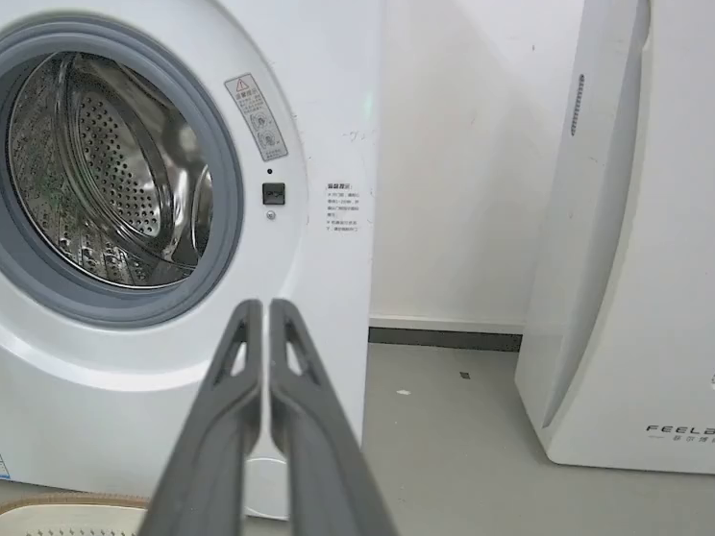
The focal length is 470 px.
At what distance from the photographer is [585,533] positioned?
691mm

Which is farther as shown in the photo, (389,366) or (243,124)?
(389,366)

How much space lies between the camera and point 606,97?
629mm

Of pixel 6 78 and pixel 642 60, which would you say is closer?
pixel 6 78

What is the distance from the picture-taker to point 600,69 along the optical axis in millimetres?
643

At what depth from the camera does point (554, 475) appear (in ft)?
2.582

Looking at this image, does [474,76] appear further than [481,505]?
Yes

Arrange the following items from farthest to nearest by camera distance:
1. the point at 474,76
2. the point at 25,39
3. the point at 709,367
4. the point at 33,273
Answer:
the point at 474,76
the point at 709,367
the point at 33,273
the point at 25,39

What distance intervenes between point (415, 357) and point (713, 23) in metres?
0.722

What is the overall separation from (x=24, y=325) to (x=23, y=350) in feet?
0.110

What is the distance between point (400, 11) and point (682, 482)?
86.5 cm

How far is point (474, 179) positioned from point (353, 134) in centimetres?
56.9

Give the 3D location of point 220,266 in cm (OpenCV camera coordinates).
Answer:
(-14.5, -0.2, 49.2)

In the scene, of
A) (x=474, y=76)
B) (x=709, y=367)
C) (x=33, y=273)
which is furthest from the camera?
(x=474, y=76)

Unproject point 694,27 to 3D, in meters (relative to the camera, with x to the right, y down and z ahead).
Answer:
(0.330, -0.239, 0.537)

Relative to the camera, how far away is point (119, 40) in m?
0.403

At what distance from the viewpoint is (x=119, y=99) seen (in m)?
0.749

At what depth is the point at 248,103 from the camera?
0.428 metres

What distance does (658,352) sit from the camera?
68.7 centimetres

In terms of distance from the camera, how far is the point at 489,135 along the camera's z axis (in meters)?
0.918

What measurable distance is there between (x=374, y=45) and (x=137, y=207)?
62.2 centimetres

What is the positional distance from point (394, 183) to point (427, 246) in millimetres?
146

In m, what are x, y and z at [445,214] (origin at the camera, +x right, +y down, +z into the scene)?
(0.165, -0.103, 0.972)
